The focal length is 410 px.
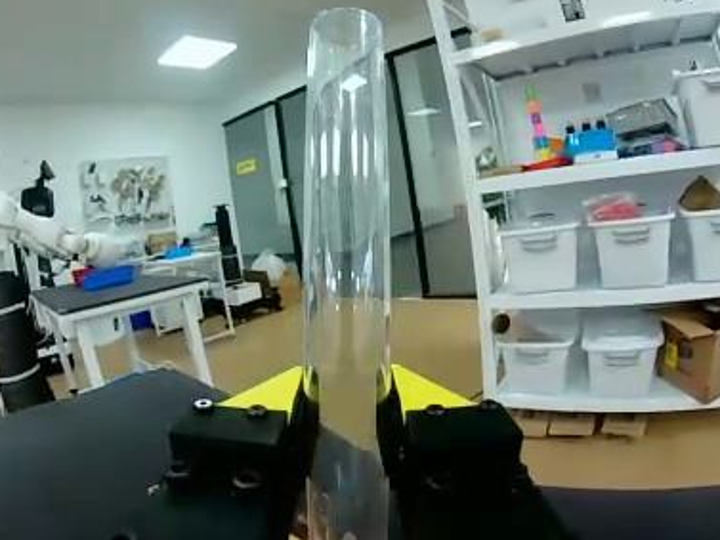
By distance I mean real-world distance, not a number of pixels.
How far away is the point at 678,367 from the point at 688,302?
0.247 metres

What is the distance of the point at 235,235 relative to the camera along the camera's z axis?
4.917 metres

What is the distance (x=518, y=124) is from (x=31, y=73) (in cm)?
417.9

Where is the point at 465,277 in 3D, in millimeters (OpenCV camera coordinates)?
(860, 73, 3256)

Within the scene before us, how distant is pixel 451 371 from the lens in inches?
82.65

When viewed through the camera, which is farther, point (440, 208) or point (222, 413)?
point (440, 208)

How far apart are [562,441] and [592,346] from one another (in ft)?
1.304

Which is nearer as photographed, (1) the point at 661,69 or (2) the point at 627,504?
(2) the point at 627,504

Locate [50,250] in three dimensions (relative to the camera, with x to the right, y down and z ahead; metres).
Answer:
(-1.194, -0.034, 1.229)

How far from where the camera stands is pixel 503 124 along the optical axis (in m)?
1.645

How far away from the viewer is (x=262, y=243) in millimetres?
4618

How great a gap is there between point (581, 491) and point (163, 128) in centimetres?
520.1

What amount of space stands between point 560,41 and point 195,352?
1.905 m

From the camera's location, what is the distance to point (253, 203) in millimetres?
4625

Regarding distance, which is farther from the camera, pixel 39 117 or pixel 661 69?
pixel 39 117

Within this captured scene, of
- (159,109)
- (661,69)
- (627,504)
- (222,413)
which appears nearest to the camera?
(222,413)

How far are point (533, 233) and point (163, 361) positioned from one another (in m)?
2.710

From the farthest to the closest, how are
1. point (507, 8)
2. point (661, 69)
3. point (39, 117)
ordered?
point (39, 117) > point (507, 8) > point (661, 69)

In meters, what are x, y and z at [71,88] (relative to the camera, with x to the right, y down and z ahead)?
(-3.176, -1.871, 3.250)

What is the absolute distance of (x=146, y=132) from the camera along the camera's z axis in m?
4.173

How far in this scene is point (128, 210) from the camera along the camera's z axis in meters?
4.020

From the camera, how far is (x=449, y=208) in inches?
126.87

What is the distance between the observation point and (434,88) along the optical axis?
2976mm
